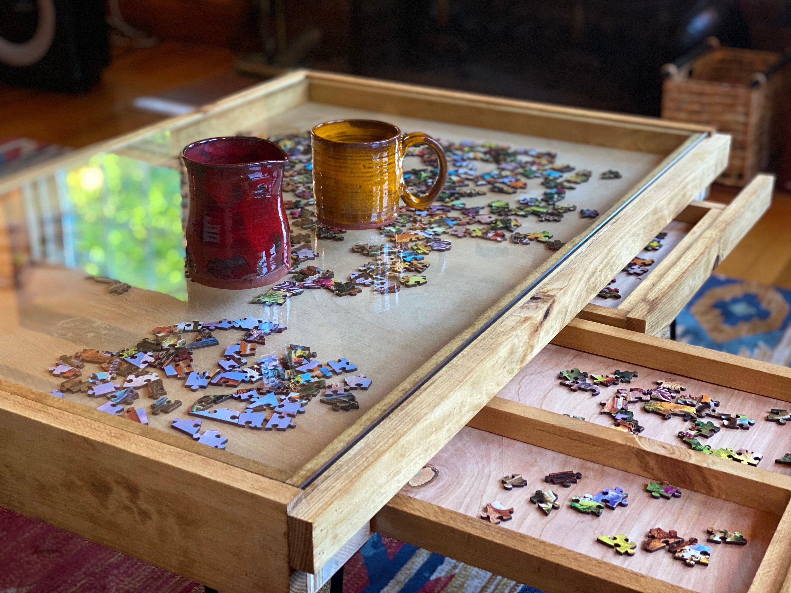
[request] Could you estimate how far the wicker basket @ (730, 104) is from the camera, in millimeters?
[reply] 2363 mm
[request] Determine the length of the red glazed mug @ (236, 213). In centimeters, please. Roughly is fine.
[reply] 13 cm
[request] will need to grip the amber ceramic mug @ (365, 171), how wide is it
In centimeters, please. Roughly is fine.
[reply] 12 cm
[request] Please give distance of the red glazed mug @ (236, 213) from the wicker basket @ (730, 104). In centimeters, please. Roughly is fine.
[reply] 148 cm
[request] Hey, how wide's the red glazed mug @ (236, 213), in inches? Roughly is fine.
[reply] 3 in
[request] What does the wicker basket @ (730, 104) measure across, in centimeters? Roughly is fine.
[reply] 23 cm
